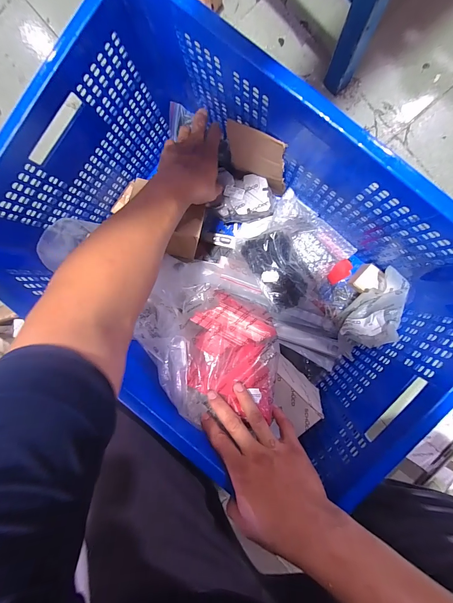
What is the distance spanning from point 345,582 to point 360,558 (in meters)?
0.02

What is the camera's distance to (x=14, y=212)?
0.40m

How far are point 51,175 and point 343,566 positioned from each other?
0.57 m

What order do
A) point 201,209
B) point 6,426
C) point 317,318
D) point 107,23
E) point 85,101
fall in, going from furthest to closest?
point 317,318, point 201,209, point 85,101, point 107,23, point 6,426

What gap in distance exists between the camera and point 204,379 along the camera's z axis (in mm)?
389

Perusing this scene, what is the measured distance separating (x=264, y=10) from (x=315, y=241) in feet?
1.67

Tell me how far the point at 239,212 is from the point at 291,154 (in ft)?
0.48

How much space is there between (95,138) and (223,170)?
222 mm

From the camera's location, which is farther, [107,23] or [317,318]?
[317,318]

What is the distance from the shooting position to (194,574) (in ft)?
1.12

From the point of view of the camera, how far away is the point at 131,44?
0.37m

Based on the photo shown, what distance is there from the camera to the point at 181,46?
0.36 metres

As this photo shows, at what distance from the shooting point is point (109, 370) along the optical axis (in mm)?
231

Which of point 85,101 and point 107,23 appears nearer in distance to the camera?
point 107,23

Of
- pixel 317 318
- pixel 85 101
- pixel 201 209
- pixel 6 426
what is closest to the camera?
pixel 6 426

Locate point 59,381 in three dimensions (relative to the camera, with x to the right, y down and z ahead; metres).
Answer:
(-0.118, 0.056, 0.196)

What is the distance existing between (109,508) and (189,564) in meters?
0.12

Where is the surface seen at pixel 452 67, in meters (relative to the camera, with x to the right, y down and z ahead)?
(0.459, -0.476, 0.562)

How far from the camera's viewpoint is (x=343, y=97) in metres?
0.58

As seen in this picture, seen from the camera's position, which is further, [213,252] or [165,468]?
[213,252]

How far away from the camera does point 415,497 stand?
1.206 ft

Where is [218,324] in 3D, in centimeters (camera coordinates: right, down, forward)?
(-1.3, 3.4, 41.5)

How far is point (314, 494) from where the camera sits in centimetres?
29.1
